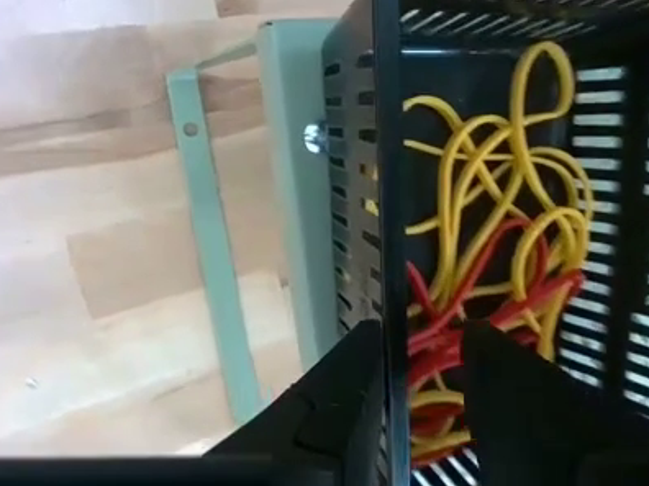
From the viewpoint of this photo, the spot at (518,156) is 0.151 metres away.
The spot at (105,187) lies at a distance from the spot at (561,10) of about 0.219 metres.
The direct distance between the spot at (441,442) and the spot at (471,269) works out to 0.054 metres.
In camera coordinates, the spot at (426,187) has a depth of 0.150 metres.
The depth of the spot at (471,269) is 0.153 metres.
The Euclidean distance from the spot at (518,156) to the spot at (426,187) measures 0.029 metres.
